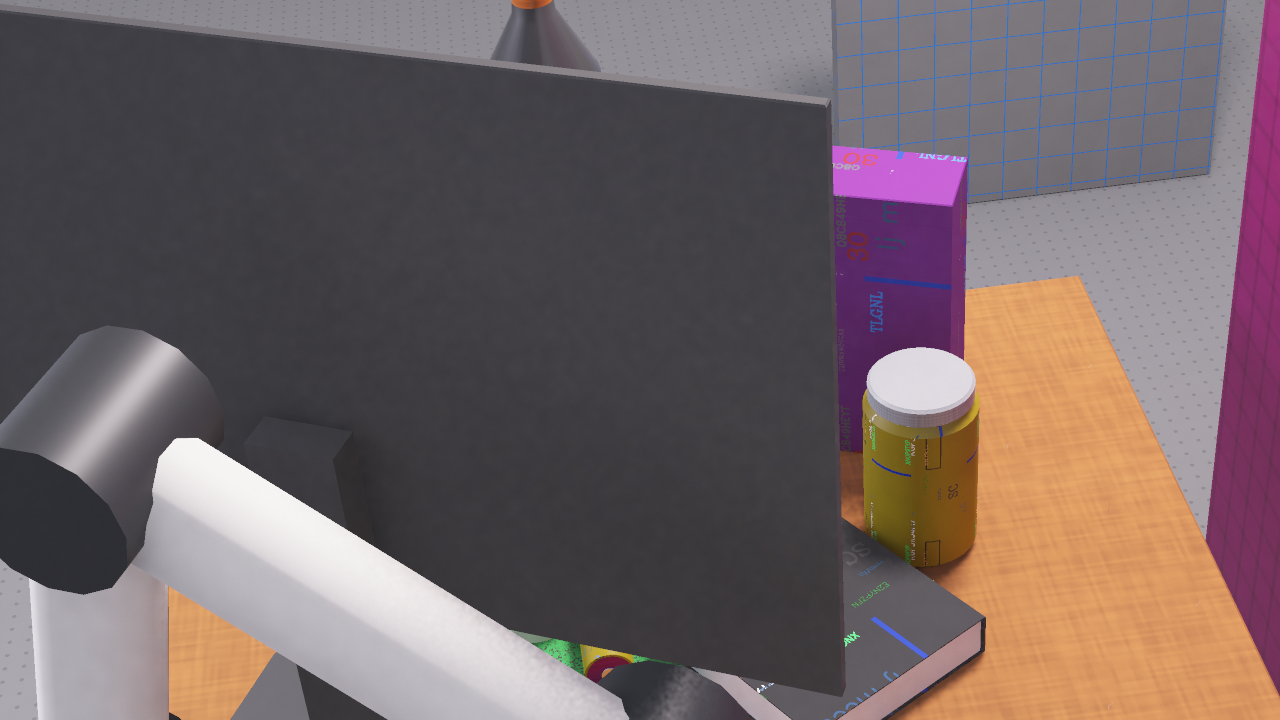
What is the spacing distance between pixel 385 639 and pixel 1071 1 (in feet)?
6.72

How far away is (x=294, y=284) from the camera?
114.2 centimetres

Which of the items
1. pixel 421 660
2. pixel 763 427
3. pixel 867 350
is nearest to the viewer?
pixel 421 660

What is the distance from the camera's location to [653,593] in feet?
3.90

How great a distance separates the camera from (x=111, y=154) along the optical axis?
1.13 meters

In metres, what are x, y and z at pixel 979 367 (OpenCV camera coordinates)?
(0.259, 0.006, 1.653)

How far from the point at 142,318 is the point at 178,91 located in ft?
0.53

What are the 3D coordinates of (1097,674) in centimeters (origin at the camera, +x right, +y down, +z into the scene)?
(29.4, 20.2, 139.0)

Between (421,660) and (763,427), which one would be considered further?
(763,427)

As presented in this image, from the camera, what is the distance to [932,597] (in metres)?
1.41

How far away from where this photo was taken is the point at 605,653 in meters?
1.39

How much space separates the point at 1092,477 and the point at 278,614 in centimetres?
75.1

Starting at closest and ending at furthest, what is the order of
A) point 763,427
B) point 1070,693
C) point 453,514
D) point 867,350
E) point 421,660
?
point 421,660
point 763,427
point 453,514
point 1070,693
point 867,350

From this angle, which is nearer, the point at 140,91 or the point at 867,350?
the point at 140,91

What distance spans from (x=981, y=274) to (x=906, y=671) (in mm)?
1553

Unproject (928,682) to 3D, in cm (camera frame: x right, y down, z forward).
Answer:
(18.5, 20.6, 138.7)

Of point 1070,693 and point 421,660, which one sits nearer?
point 421,660

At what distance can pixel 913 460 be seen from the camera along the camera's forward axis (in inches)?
55.81

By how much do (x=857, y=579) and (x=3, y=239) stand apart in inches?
23.07

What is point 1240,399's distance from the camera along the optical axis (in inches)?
70.69

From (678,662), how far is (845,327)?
0.37 m

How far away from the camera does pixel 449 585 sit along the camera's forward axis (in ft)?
4.08

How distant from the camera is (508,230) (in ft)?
3.51
